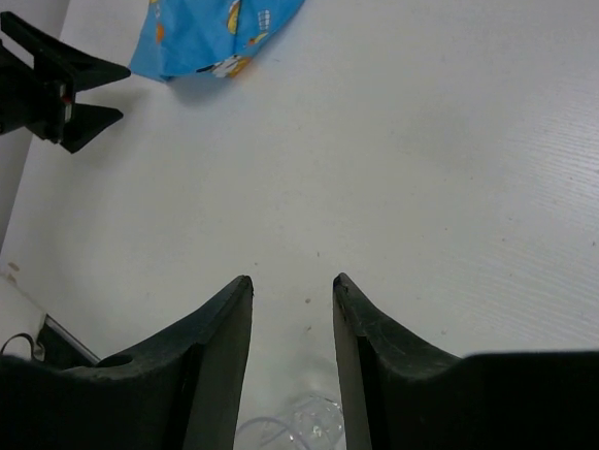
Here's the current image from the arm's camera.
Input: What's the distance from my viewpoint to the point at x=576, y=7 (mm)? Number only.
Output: 302
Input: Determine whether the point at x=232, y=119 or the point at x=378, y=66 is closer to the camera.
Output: point at x=378, y=66
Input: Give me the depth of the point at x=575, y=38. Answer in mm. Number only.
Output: 300
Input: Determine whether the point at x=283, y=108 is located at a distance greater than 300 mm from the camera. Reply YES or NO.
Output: YES.
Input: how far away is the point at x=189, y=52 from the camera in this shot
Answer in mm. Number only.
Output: 426
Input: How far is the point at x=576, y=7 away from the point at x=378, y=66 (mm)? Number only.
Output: 155
